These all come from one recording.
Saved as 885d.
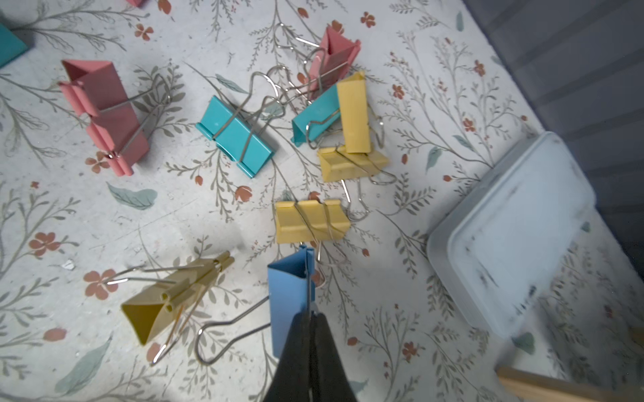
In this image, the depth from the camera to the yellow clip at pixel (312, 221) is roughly 0.158 metres.
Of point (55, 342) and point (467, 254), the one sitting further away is point (467, 254).
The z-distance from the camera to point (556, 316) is 0.234 metres.
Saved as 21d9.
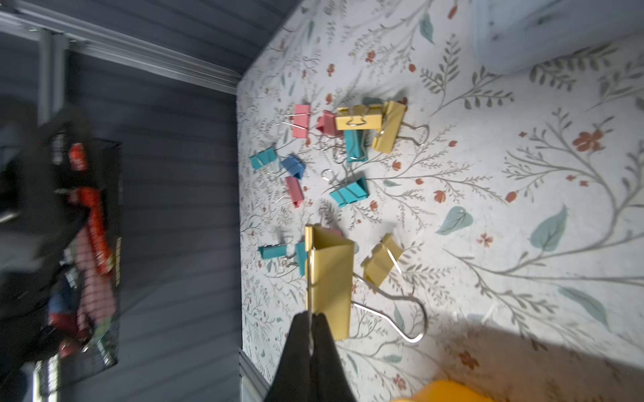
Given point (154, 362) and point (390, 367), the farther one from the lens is point (154, 362).
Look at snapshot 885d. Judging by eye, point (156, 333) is 0.103 metres from the camera.
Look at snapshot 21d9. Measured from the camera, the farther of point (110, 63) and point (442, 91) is point (110, 63).
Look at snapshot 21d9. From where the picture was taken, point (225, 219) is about 0.642 metres away.
